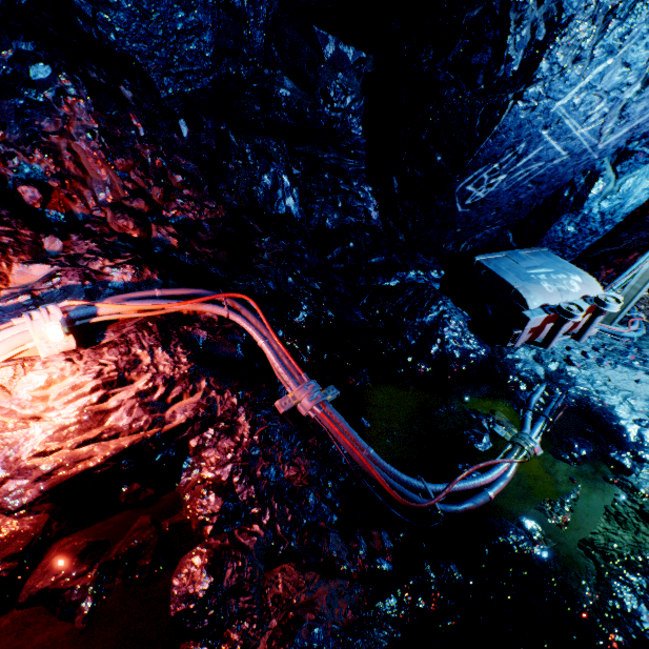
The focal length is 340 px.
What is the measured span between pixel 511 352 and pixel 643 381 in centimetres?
147

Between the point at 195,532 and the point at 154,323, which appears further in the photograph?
the point at 154,323

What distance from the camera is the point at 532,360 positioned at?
13.1 ft

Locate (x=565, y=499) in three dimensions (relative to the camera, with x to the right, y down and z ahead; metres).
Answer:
(1.82, 1.32, 2.56)

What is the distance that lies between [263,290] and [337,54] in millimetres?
2359

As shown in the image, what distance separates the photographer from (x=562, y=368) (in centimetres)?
391

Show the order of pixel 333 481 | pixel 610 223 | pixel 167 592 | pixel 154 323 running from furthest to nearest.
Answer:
pixel 610 223 > pixel 154 323 > pixel 333 481 > pixel 167 592

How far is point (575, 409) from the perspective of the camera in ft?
11.4

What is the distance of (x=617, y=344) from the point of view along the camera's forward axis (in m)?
4.56

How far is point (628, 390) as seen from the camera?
3698 mm

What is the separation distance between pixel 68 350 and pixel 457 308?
13.0 ft

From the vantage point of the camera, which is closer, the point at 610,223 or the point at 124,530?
the point at 124,530

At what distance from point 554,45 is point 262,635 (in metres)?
4.48

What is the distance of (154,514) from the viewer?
2.02m

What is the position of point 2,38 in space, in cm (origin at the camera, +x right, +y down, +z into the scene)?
(-243, -216, 253)

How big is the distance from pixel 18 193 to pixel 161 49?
1.67 meters

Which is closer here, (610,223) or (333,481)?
(333,481)

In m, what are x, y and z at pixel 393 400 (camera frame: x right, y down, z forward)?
(0.66, 0.72, 3.20)

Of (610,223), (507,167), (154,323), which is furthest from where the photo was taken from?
(610,223)

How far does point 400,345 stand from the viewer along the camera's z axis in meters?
3.78

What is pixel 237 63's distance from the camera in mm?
2992

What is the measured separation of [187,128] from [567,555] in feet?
14.9

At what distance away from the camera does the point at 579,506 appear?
2524 millimetres
